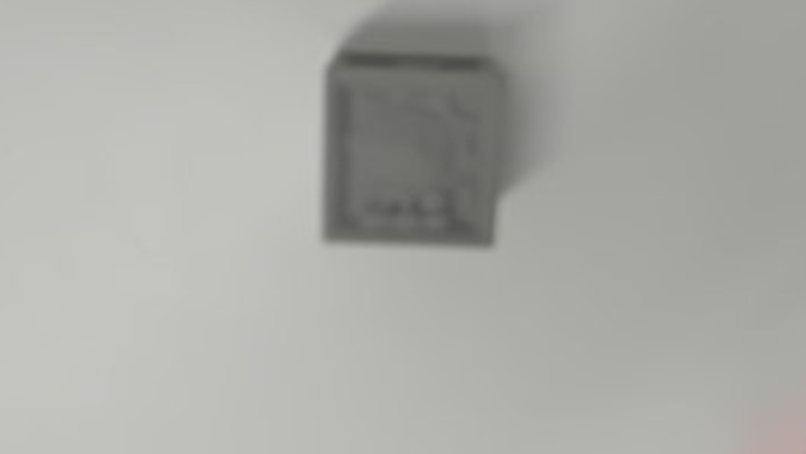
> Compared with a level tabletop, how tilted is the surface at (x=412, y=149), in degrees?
around 3 deg
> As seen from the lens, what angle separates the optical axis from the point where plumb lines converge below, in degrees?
around 13 deg
